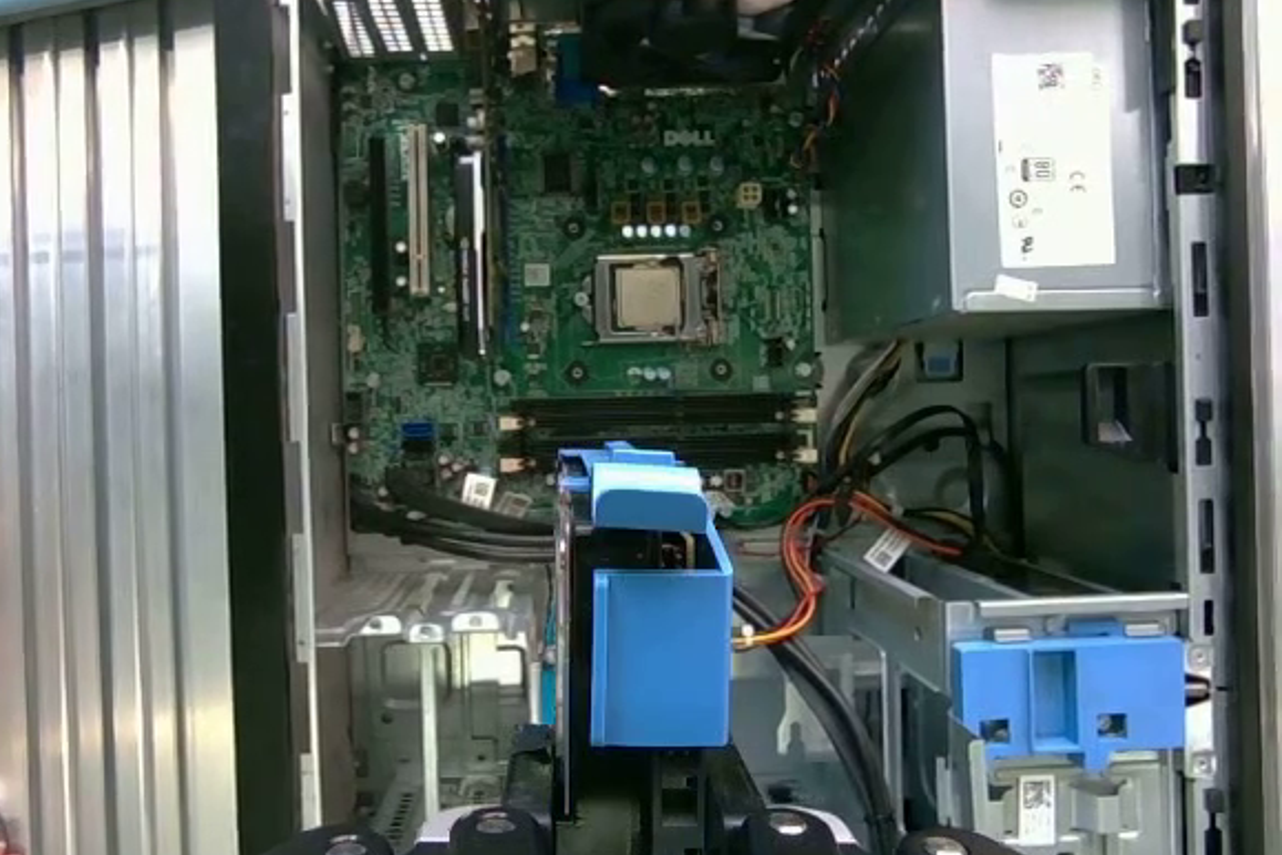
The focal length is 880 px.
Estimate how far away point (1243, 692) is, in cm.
30.9
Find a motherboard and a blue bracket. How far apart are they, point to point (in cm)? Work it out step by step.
Motherboard: at (576, 260), depth ≈ 45.3 cm
Blue bracket: at (1088, 698), depth ≈ 30.4 cm
Offset across the image ≈ 25.3 cm
Depth offset = 45.3 - 30.4 = 14.9 cm
Straight-line distance = sqrt(offset across the image^2 + depth offset^2) = sqrt(25.3^2 + 14.9^2) = 29.4 cm
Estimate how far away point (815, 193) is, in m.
0.46
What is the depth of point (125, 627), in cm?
46.3
